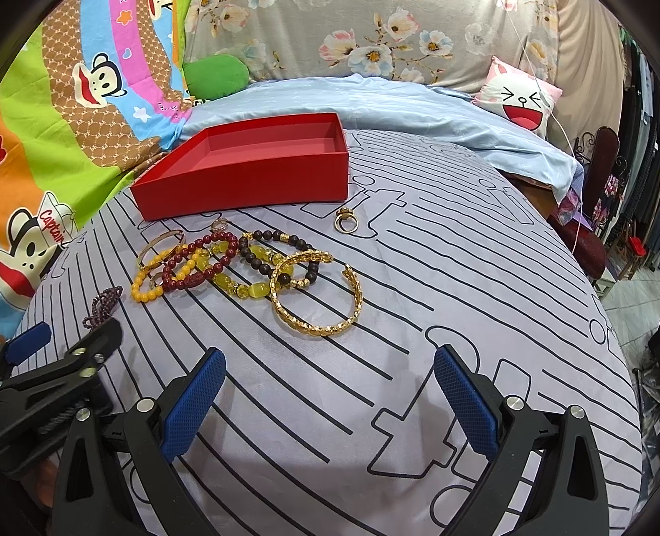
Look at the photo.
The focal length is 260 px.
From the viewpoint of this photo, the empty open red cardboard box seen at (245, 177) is 22.3 cm away.
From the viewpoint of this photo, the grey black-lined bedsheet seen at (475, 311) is 15.4 cm away.
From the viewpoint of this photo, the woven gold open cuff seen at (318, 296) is 16.9 cm away.
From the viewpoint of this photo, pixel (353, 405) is 11.7 cm away.
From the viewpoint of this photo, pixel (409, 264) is 18.7 cm away.
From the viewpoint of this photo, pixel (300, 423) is 11.1 cm away.
